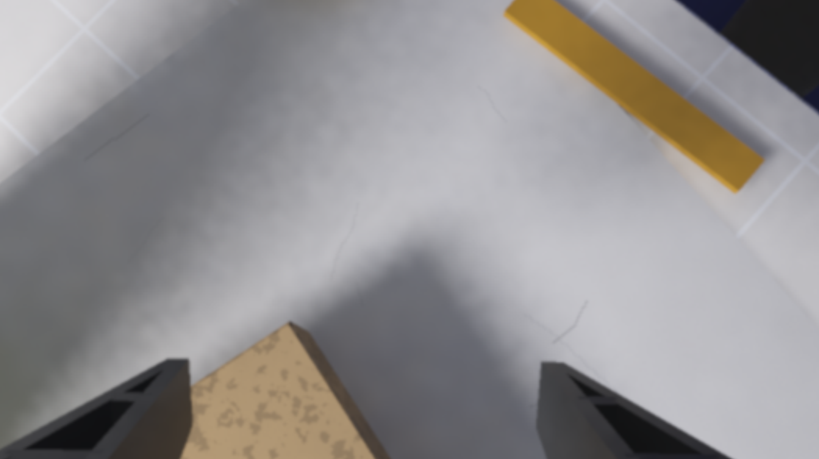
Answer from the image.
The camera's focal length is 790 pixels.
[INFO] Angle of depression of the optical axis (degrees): 78°
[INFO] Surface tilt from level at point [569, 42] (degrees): 0°
